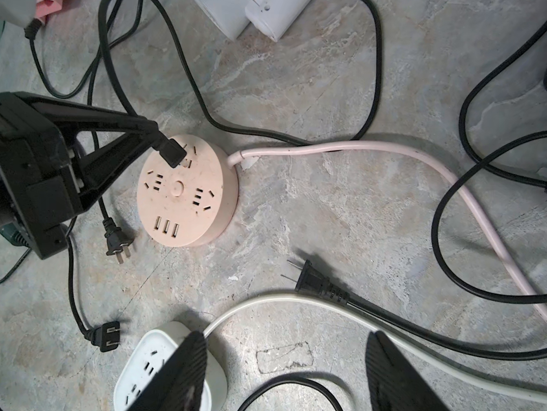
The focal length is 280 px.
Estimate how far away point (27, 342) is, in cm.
36.9
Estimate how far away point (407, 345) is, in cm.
21.9
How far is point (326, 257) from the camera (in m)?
0.25
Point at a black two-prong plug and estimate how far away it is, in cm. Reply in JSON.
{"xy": [117, 238], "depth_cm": 31.9}
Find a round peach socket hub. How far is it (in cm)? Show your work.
Pixel: (188, 196)
Opposite edges: (187, 134), (187, 246)
Span in the image = 246 - 134 = 112 px
Physical span ≈ 10.6 cm
Distance from the camera = focal length × physical span / span in the image = 280 × 10.6 / 112 = 26.5 cm
